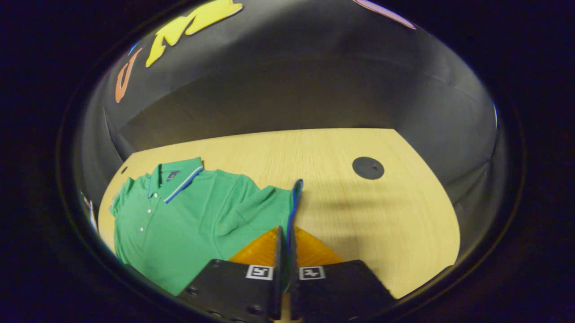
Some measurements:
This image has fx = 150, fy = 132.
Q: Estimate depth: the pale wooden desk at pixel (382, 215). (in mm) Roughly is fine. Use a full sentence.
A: The pale wooden desk at pixel (382, 215) lies at roughly 152 mm from the camera.
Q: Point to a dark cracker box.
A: No dark cracker box in view, so I can't say.
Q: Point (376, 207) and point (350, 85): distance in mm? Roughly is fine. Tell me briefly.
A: The 3D distance between point (376, 207) and point (350, 85) comes to 242 mm.
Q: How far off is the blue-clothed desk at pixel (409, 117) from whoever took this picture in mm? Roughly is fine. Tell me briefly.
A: I can't see the blue-clothed desk here.
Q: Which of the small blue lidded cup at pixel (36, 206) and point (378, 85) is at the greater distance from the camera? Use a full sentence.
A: I can't answer that: there isn't a small blue lidded cup in the photo.
